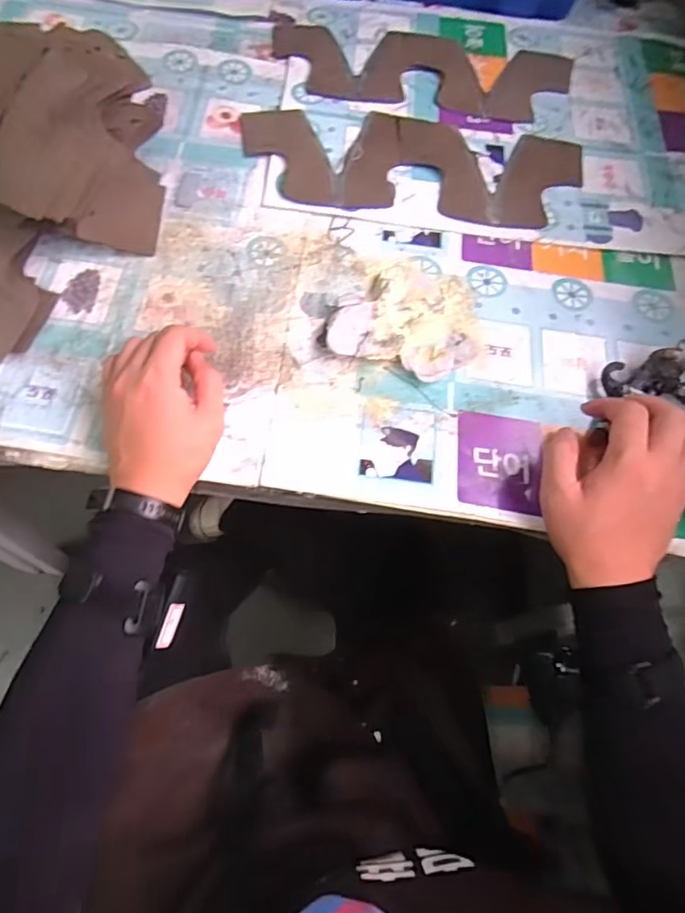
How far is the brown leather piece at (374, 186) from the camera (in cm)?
59.3
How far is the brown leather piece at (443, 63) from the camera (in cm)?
65.0
